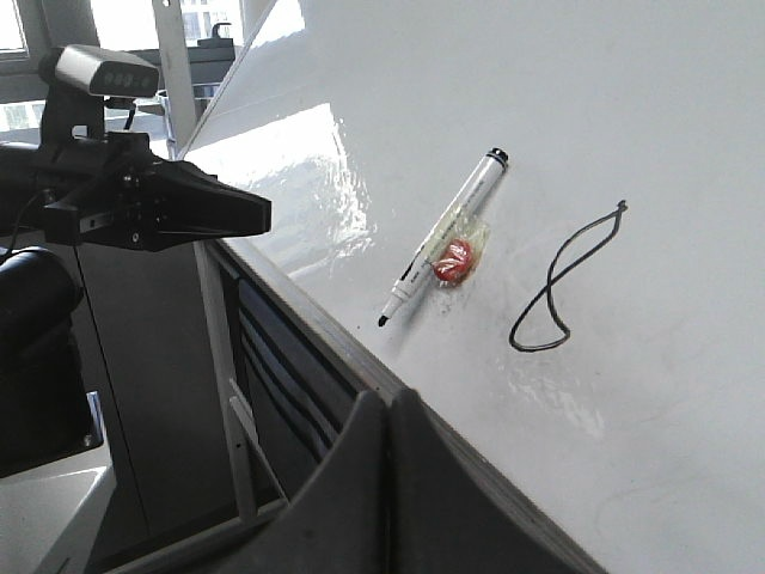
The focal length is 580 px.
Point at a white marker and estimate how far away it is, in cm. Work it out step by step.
Location: (493, 164)
Endpoints: (379, 324), (502, 152)
Span in the image = sqrt((502 - 379)^2 + (324 - 152)^2) = 211 px
Real span ≈ 14.2 cm
Depth = focal length * real span / span in the image = 580 * 14.2 / 211 = 39.0 cm
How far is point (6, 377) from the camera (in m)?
0.43
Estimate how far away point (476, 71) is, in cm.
44.2
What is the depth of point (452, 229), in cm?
38.0
